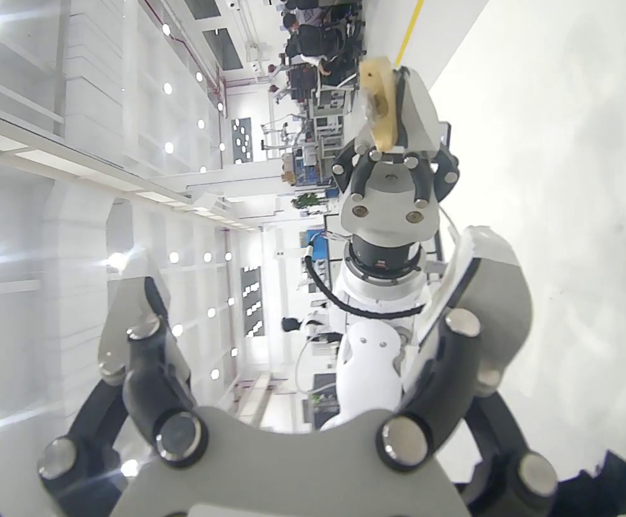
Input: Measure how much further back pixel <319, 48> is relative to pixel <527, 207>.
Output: 3687 millimetres
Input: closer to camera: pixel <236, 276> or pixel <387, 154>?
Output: pixel <387, 154>
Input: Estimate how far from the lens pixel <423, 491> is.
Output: 59 millimetres
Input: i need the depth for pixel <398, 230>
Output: 243 millimetres
